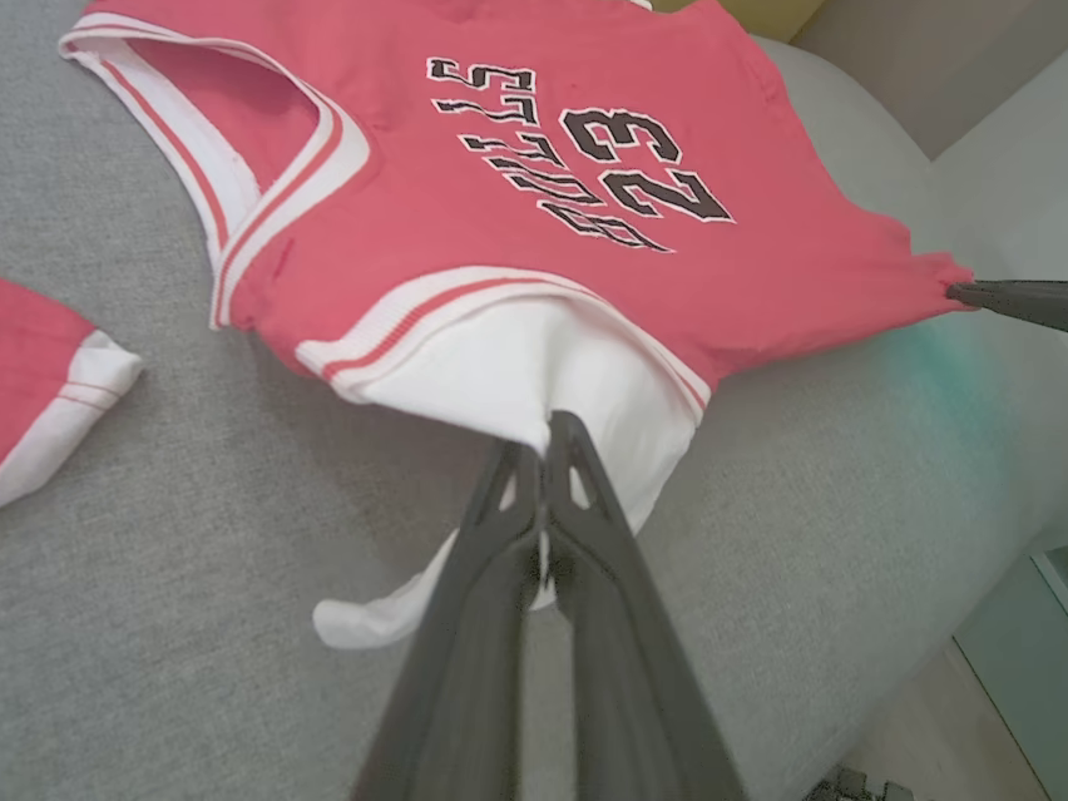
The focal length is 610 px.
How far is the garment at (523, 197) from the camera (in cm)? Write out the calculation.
Real span ≈ 36.5 cm
Endpoints: (89, 5), (848, 341)
Apparent span = sqrt((848 - 89)^2 + (341 - 5)^2) = 830 px
Distance = focal length * real span / apparent span = 610 * 36.5 / 830 = 26.8 cm
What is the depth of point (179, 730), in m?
0.154
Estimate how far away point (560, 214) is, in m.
0.277
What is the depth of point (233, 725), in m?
0.159
